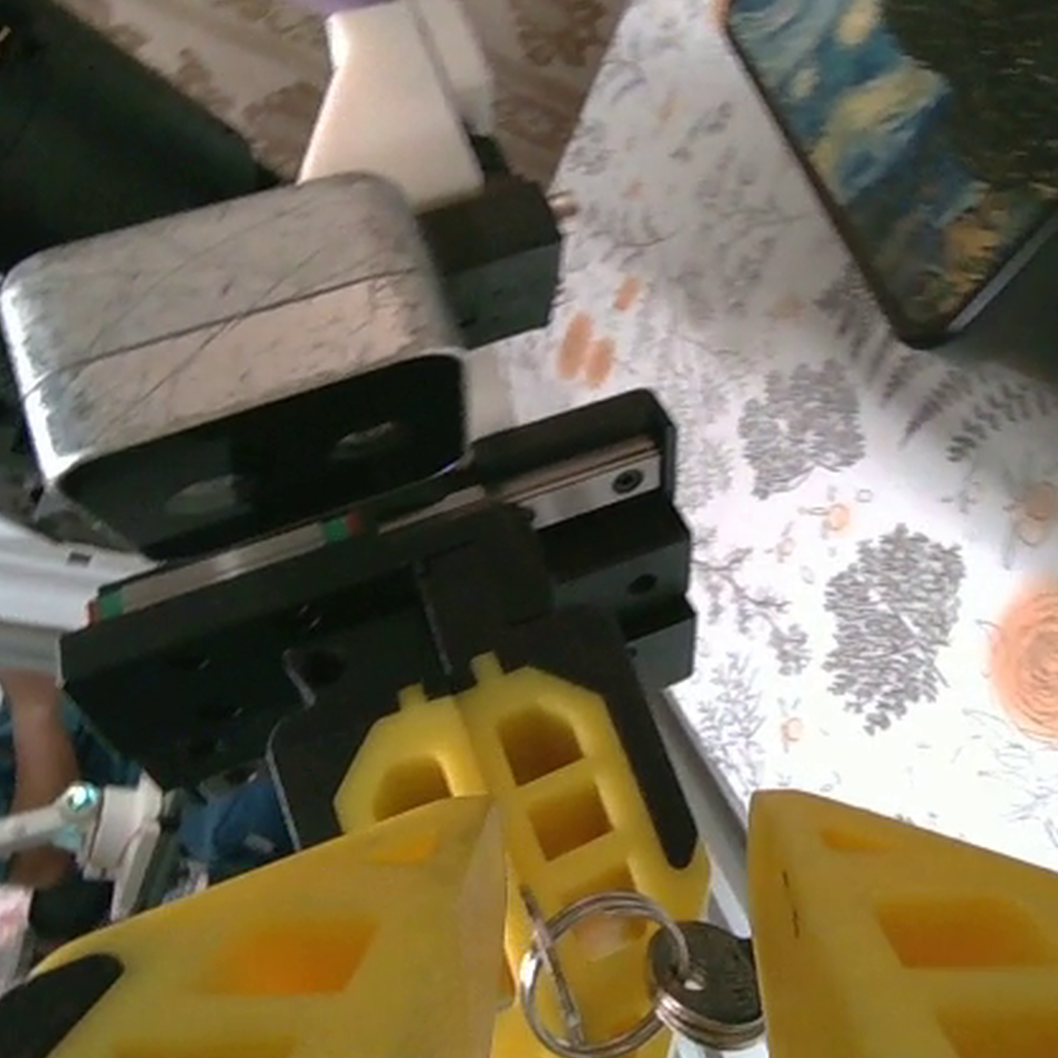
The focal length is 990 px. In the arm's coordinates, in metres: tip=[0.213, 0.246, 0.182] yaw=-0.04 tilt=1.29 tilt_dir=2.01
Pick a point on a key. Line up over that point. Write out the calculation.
Key: at (711, 1005)
Going straight down, the gripper lands: right of the picture
Gap right in the picture ~ -0.031 m
Gap up in the picture ~ -0.011 m
Picture right, in the arm's axes = (cos(yaw), sin(yaw)) = (cos(-0.04), sin(-0.04)) = (0.999, -0.040)
Picture up, in the arm's axes = (-sin(yaw), cos(yaw)) = (0.040, 0.999)
Move = gap right * picture right + gap up * picture up = -0.031 * (0.999, -0.040) + (-0.011) * (0.040, 0.999) = (-0.031, -0.010) m
New position = tip + move = (0.213, 0.246) + (-0.031, -0.010) = (0.182, 0.236) m
Distance to move = sqrt((-0.031)**2 + (-0.010)**2) = 0.033 m
Lined up before moving (within 0.02 m)? 0.033 >= 0.02, so no
